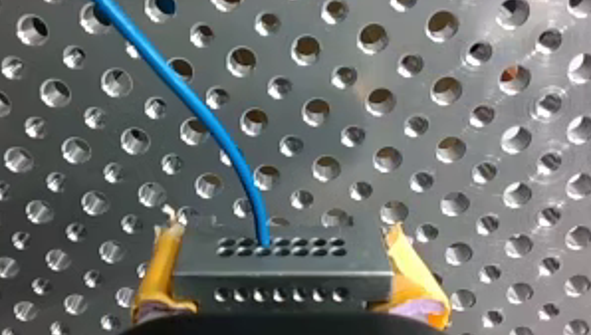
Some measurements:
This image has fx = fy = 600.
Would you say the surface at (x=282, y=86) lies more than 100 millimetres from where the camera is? Yes.
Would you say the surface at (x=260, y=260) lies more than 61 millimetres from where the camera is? Yes.
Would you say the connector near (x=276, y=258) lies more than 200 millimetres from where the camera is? No.
